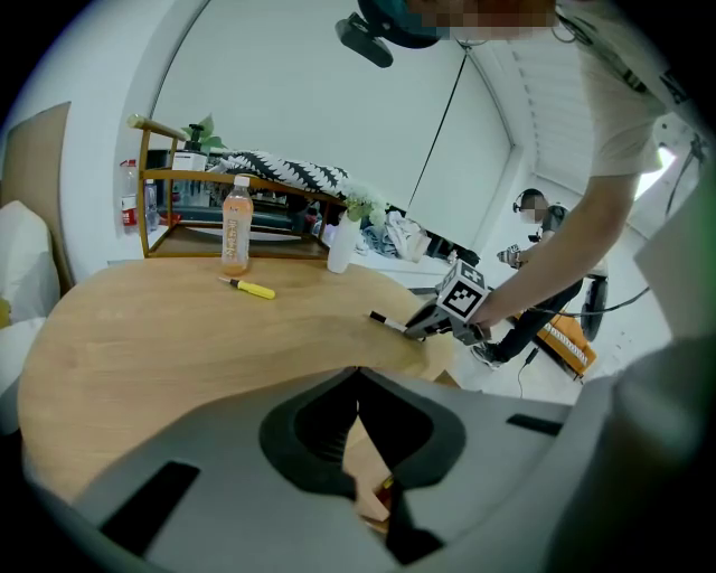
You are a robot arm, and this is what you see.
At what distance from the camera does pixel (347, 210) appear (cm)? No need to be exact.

Looks like 47 centimeters.

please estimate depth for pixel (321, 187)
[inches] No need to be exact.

Depth: 17 inches.

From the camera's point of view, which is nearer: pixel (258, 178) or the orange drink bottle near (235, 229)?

The orange drink bottle near (235, 229) is nearer the lens.

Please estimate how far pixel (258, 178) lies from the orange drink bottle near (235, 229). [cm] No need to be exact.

Around 17 centimeters.

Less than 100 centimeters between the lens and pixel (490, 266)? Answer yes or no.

No

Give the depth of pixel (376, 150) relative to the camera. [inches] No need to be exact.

Estimated at 36 inches.

